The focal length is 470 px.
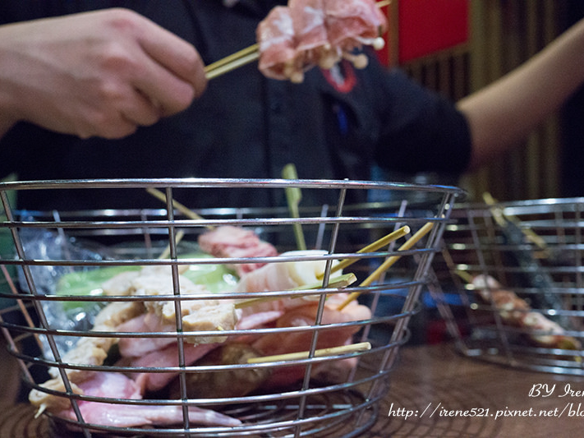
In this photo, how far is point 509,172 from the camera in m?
2.33

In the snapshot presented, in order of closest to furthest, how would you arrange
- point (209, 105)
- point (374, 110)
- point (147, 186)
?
point (147, 186) → point (209, 105) → point (374, 110)

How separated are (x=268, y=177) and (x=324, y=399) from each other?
504mm

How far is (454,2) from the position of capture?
2.52 meters

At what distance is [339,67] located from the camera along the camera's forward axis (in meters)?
1.04

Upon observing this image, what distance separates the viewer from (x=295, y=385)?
398 mm

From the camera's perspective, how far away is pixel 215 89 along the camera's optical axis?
2.69 feet

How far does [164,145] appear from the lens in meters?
0.78

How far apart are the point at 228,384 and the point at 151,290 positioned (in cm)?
9

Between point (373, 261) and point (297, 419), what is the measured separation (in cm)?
87

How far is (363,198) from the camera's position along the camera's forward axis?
108cm

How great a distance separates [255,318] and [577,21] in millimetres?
2037

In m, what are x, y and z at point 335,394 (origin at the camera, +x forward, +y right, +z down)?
(0.43, 0.04, 0.16)

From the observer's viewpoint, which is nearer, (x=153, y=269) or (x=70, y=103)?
(x=153, y=269)

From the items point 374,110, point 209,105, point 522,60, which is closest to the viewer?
point 209,105

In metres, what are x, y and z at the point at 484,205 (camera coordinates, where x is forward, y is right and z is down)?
(0.53, 0.21, -0.01)

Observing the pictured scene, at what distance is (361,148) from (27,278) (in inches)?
32.8

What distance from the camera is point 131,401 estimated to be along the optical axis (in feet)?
0.83

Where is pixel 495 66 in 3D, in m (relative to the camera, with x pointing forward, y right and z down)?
(2.34, 1.00, -0.75)

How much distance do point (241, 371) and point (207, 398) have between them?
3 cm

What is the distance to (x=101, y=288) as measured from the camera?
1.36ft

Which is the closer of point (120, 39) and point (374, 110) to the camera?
point (120, 39)

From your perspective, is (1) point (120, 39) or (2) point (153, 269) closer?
(2) point (153, 269)
